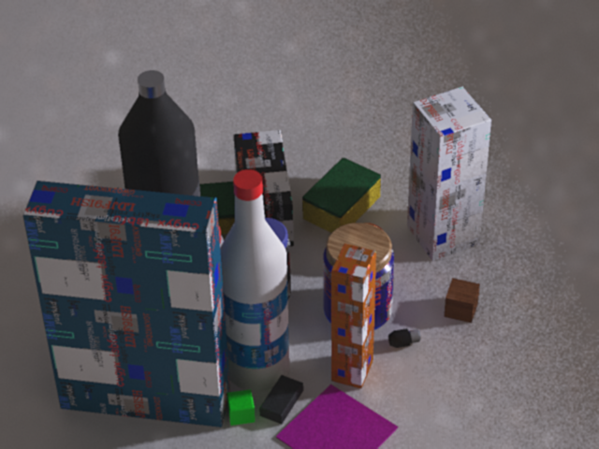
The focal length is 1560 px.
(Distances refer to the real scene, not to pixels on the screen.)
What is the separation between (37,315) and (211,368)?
0.30 metres

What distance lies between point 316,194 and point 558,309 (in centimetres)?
33.8

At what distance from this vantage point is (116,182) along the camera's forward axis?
207.0 centimetres

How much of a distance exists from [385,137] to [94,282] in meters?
0.62

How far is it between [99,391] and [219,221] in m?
0.32

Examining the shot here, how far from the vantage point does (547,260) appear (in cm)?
195.6

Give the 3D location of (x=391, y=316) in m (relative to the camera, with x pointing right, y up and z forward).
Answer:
(0.112, -0.112, 1.893)

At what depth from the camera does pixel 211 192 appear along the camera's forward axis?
2004 millimetres

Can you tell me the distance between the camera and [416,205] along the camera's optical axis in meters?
1.95

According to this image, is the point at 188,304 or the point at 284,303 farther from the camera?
the point at 284,303

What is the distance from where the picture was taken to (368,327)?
1768mm

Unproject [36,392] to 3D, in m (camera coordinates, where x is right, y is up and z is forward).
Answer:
(-0.307, -0.196, 1.817)

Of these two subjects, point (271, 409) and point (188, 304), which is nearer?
point (188, 304)

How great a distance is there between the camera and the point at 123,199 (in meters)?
1.59

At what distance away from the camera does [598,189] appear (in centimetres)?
204.7

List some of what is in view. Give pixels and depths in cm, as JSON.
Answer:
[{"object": "plug", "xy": [403, 338], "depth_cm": 184.4}, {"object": "tile", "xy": [337, 425], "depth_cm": 177.2}]

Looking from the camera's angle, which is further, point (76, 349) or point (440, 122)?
point (440, 122)

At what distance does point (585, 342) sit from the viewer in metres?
1.86
